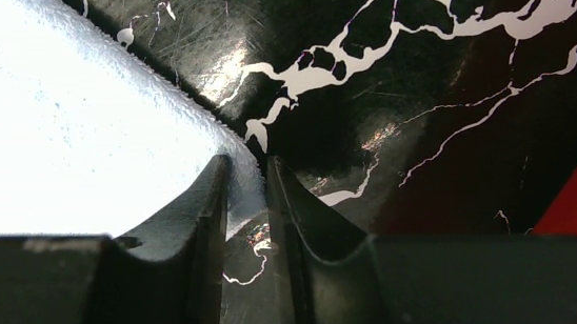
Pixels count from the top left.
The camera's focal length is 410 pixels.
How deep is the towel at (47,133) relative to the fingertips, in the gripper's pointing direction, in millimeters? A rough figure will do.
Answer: 11mm.
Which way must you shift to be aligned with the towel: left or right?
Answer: Left.
